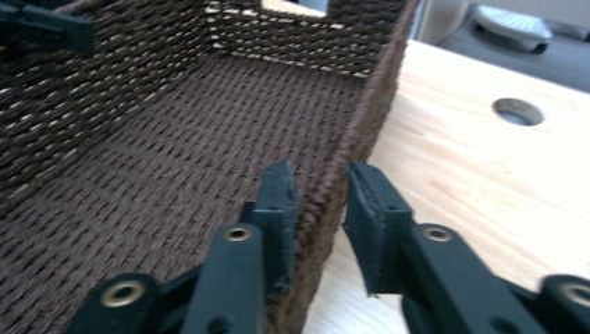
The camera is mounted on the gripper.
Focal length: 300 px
Camera distance of pixel column 537, row 188? Round it.
Roughly 0.26 metres.

So how far is pixel column 373, row 210 from pixel column 24, row 153? Round it.
Roughly 0.29 metres.

What's the camera's distance to pixel column 373, row 210? Round it.
Roughly 0.08 metres.

